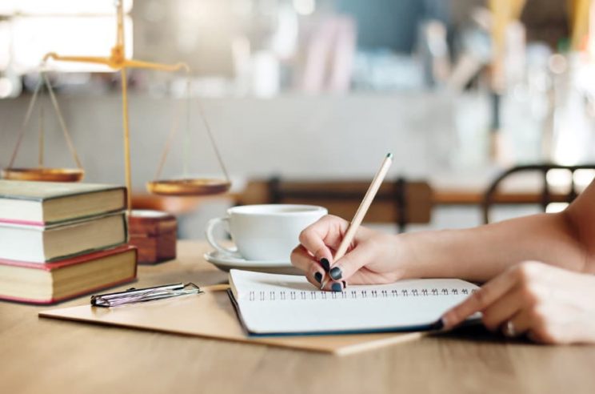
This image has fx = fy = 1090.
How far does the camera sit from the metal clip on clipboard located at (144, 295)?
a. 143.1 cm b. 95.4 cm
b
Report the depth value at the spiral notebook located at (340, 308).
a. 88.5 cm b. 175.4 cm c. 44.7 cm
a
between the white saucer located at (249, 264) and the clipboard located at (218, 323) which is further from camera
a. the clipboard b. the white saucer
b
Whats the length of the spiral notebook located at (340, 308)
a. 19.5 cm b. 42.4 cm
a
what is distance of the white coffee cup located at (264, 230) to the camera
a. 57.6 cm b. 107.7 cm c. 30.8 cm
b
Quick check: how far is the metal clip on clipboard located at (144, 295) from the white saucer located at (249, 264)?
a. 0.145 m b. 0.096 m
a
